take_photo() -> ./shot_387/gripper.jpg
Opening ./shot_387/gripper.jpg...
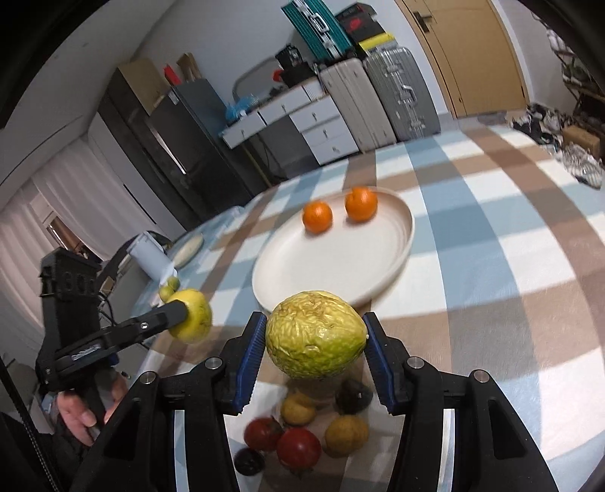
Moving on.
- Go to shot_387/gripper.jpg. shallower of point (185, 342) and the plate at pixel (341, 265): point (185, 342)
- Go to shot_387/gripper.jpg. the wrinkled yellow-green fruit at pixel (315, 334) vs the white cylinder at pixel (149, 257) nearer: wrinkled yellow-green fruit
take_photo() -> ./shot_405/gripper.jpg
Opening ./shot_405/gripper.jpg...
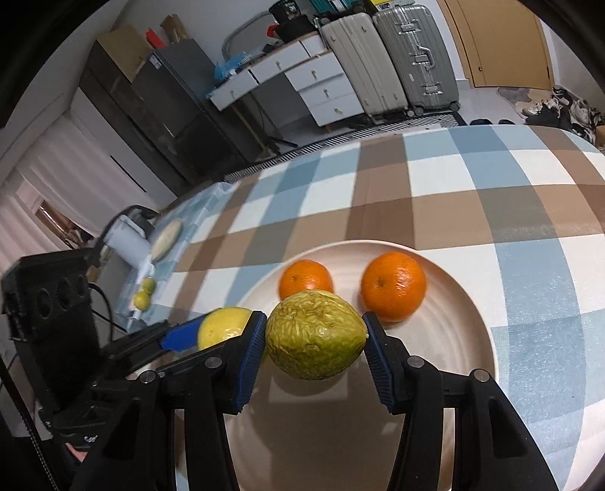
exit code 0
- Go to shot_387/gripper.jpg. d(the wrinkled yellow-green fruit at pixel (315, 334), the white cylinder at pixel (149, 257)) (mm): 1157
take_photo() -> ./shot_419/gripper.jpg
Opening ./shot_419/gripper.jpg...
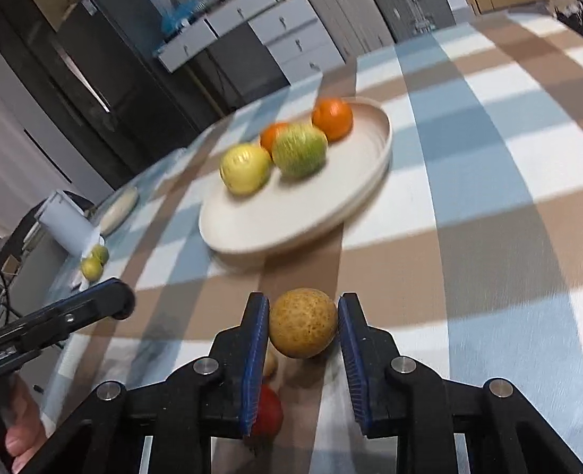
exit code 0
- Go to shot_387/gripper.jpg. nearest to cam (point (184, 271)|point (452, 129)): point (184, 271)
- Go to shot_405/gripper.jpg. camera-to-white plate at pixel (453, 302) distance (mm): 115
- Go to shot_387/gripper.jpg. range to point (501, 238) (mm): 165
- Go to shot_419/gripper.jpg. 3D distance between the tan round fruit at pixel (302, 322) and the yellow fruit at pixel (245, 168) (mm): 210
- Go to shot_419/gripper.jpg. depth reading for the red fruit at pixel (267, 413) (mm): 143
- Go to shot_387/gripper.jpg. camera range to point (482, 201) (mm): 206
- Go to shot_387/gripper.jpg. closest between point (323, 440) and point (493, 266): point (323, 440)
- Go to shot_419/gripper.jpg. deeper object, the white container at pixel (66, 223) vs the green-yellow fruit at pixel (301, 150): white container
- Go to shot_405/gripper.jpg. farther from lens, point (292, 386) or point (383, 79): point (383, 79)
